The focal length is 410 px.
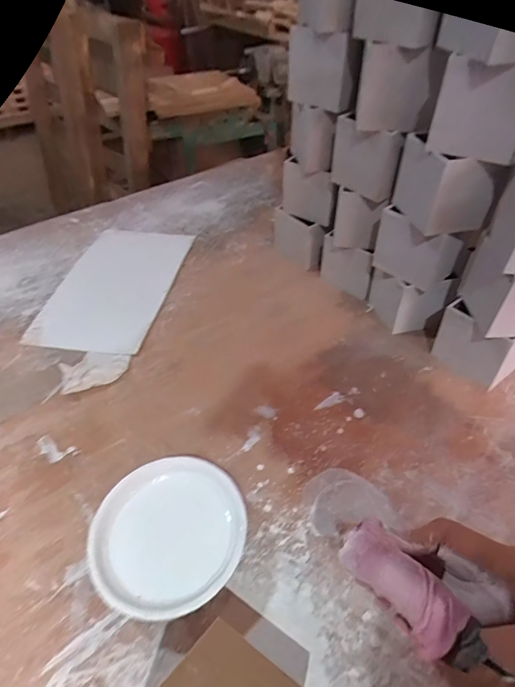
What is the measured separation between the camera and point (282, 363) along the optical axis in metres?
0.70

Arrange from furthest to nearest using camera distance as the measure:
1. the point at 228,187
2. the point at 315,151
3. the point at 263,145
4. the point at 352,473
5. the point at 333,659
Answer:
1. the point at 263,145
2. the point at 228,187
3. the point at 315,151
4. the point at 352,473
5. the point at 333,659

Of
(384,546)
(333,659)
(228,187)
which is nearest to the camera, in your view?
(384,546)

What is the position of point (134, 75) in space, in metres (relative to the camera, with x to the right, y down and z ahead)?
(-0.427, -0.932, 1.434)

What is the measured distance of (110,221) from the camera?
1.07m

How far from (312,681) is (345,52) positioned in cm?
84.9

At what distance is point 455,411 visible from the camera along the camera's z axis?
63.7 cm

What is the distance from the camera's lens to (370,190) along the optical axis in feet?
2.48

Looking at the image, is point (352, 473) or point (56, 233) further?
point (56, 233)

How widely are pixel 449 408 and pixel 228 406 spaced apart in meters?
0.34

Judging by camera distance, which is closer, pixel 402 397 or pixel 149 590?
pixel 149 590

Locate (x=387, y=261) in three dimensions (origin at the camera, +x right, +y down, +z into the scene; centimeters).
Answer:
(21.9, -13.8, 69.3)

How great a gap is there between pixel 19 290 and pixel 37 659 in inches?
26.91

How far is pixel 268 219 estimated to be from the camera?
1085 millimetres

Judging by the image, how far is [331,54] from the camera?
0.67 meters

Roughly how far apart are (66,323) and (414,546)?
712 millimetres

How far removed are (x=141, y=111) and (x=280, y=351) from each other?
4.242 ft

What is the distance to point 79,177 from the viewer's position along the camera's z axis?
6.901 feet

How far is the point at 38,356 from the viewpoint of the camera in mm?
741

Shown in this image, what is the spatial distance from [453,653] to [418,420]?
1.146ft

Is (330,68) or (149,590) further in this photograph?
(330,68)

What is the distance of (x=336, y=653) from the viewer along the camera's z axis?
42.6 cm

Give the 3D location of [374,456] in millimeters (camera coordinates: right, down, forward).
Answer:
(166, 161, 586)
